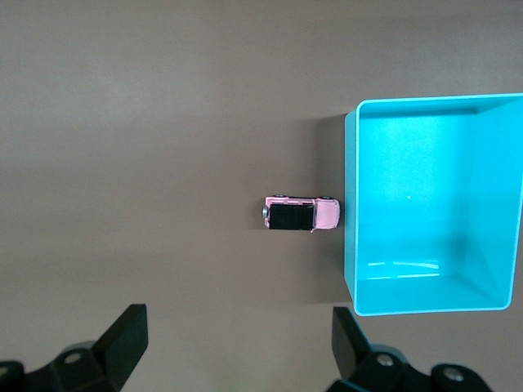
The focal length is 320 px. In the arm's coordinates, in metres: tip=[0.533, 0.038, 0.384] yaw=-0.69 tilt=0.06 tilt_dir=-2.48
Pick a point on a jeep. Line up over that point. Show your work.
Jeep: at (300, 213)
Going straight down, the gripper lands at: (257, 198)
Gap right in the image ≈ 0.065 m
Gap up in the image ≈ -0.021 m
Image right, in the arm's axes = (cos(yaw), sin(yaw)) = (cos(-0.69), sin(-0.69)) = (0.771, -0.637)
Image up, in the arm's axes = (-sin(yaw), cos(yaw)) = (0.637, 0.771)
Move = gap right × image right + gap up × image up = 0.065 × (0.771, -0.637) + (-0.021) × (0.637, 0.771) = (0.037, -0.058) m
Goal = tip + move = (0.533, 0.038) + (0.037, -0.058) = (0.570, -0.020) m
Length of the move = √(0.037² + (-0.058)²) = 0.069 m
Lined up to begin with (within 0.02 m)? 0.069 ≥ 0.02, so no
